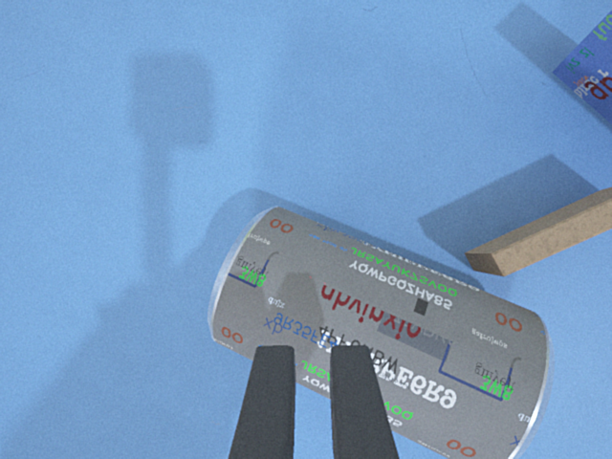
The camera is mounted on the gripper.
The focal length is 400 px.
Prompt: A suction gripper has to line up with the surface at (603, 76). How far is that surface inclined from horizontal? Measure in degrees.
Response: 90

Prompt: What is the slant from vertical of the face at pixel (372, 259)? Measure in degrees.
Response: 32

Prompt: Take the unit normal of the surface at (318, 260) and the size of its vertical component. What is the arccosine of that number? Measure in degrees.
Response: 37

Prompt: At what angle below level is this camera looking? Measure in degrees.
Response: 79

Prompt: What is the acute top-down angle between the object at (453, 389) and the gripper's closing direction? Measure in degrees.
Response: 23

